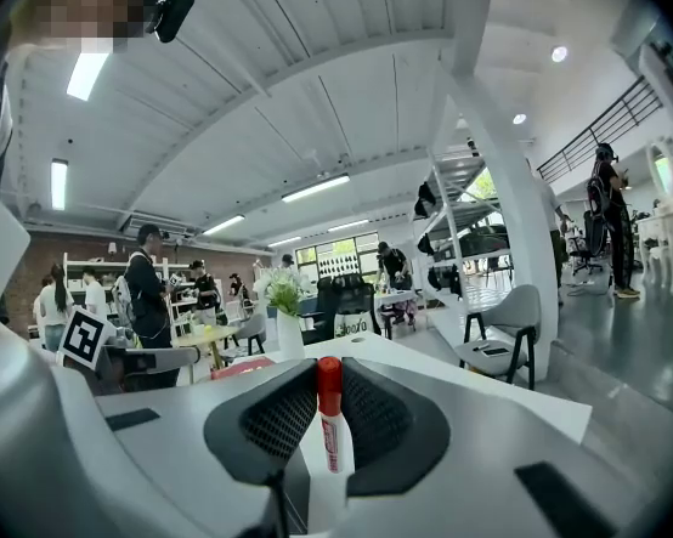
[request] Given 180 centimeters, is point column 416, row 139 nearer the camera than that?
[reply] nope
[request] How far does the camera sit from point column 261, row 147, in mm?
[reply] 2085 millimeters
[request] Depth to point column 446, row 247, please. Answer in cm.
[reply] 206.9 centimeters
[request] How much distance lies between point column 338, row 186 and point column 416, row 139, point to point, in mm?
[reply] 1688 millimeters
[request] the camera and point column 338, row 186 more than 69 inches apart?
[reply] yep
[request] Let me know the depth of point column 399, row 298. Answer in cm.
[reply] 267.5 centimeters
